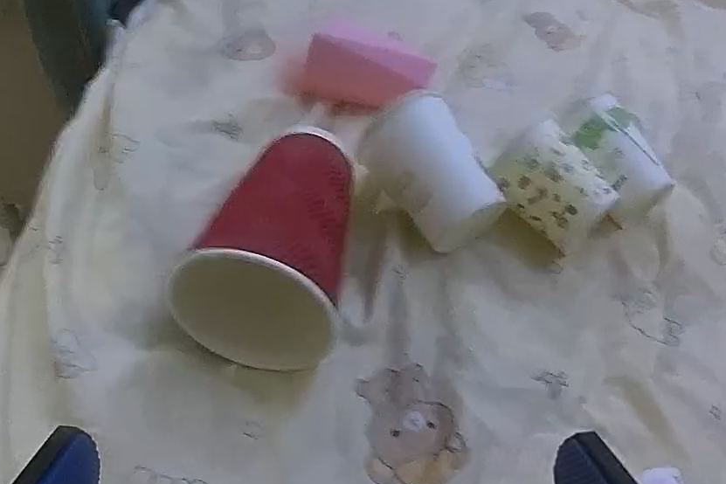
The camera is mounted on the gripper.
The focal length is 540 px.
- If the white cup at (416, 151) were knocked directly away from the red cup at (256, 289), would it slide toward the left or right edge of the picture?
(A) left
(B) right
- (B)
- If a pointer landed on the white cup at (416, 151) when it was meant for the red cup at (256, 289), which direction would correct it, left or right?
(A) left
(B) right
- (A)
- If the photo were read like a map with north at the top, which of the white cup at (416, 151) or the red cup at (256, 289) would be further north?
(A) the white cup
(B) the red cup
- (A)
